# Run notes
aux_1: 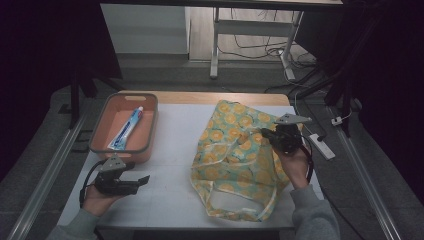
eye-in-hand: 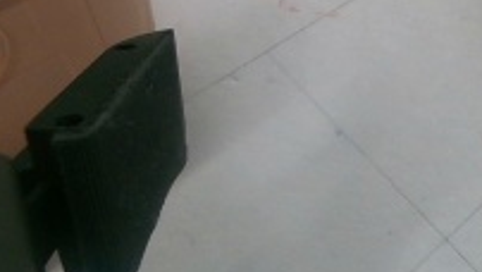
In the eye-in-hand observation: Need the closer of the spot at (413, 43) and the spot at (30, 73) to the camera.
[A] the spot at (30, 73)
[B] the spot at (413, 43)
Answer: [A] the spot at (30, 73)
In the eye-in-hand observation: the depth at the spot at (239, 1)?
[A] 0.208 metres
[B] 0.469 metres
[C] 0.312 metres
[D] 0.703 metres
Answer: [A] 0.208 metres
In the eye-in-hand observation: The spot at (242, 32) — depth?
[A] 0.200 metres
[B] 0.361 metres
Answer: [A] 0.200 metres
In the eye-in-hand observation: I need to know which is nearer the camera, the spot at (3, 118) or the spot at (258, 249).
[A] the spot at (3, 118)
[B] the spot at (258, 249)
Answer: [A] the spot at (3, 118)
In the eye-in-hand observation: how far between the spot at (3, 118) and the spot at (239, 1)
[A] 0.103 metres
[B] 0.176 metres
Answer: [A] 0.103 metres
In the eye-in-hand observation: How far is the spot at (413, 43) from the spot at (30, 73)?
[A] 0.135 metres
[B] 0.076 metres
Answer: [A] 0.135 metres
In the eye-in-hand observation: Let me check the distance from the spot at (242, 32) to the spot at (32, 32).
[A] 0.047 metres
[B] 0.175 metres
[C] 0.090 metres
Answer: [C] 0.090 metres
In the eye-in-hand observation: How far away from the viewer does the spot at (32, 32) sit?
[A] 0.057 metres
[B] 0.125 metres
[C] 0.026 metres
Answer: [B] 0.125 metres
